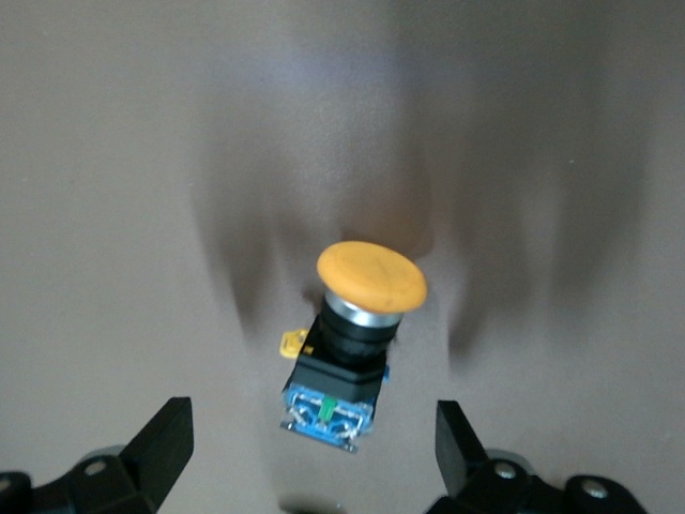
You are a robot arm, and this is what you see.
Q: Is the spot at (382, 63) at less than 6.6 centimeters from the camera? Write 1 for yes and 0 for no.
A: 0
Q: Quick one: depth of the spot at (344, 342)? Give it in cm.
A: 14.3 centimeters.
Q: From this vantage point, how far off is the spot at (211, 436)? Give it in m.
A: 0.215 meters.
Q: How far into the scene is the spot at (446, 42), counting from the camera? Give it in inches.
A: 5.2 inches.
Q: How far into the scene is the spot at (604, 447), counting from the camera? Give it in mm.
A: 176 millimeters.
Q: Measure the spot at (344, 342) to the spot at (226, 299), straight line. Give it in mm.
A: 67 millimeters.
